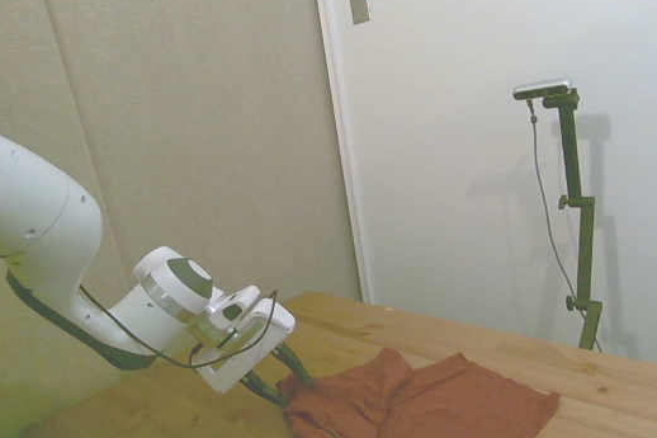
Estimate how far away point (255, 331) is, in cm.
83.5
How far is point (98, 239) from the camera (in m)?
0.579
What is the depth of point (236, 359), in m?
0.856
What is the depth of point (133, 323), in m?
0.705
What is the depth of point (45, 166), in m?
0.521
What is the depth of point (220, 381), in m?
0.874
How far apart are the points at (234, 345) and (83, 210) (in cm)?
37.8
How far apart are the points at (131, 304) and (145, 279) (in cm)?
3.9
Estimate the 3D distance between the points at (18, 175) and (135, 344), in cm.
30.7
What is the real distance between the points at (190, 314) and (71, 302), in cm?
16.8
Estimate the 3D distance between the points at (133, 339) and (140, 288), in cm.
7.3
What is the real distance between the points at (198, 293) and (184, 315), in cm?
3.8
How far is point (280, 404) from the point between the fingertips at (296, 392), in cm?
3.4
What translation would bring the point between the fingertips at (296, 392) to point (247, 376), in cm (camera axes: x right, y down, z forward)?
-8.3, -3.3, -1.2
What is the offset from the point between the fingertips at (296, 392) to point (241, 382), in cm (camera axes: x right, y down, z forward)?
-9.5, -2.0, -0.6
